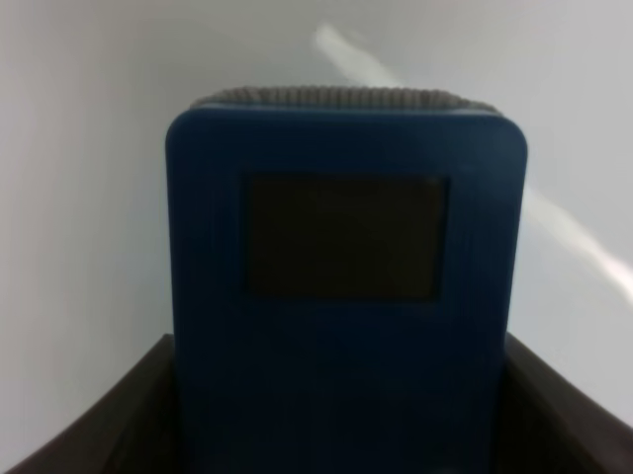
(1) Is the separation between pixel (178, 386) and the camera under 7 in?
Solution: yes
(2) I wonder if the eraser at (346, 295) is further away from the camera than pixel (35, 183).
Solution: no
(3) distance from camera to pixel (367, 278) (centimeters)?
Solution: 10.2 cm
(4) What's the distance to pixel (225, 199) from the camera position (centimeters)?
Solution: 10.0 cm
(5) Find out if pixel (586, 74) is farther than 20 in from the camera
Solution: no
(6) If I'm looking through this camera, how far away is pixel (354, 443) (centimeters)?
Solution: 11.0 cm
